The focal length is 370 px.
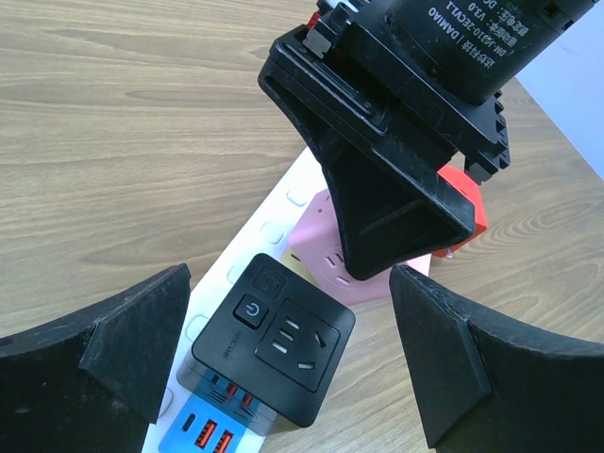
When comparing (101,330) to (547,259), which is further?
(547,259)

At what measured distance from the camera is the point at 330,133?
14.3 centimetres

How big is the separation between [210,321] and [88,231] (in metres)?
0.138

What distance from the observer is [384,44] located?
0.126 meters

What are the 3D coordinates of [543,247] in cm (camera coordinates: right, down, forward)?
(28.4, 1.9, 43.6)

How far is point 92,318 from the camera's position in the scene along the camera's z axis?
9.0cm

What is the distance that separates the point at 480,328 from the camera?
0.082 metres

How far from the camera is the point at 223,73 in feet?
1.223

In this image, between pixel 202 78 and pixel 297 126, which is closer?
pixel 297 126

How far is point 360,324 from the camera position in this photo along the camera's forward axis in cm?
28.5

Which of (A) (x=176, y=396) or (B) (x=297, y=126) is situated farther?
(A) (x=176, y=396)

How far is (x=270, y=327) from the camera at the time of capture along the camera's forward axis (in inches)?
6.34

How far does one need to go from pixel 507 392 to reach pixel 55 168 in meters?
0.290

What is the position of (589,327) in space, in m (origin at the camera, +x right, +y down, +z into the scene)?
(0.306, 0.102, 0.392)

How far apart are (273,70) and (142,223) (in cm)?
17.4

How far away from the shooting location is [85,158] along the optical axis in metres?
0.266

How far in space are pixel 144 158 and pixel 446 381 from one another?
0.267 m

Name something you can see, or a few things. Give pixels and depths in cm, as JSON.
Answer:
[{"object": "black cube adapter", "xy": [275, 341], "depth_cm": 15.9}]
